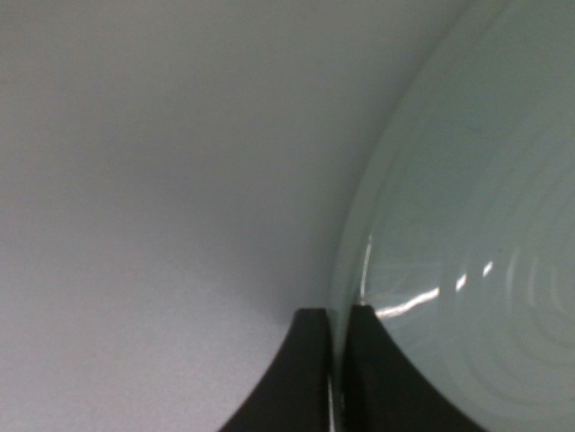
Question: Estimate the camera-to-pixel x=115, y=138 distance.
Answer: The depth is 103 mm.

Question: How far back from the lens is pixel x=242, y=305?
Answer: Looks like 125 mm.

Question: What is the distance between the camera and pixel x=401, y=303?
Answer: I'd estimate 124 mm.

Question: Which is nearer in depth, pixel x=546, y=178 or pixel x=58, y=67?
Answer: Looks like pixel x=58, y=67.

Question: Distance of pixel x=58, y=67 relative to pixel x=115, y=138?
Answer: I'd say 15 mm.

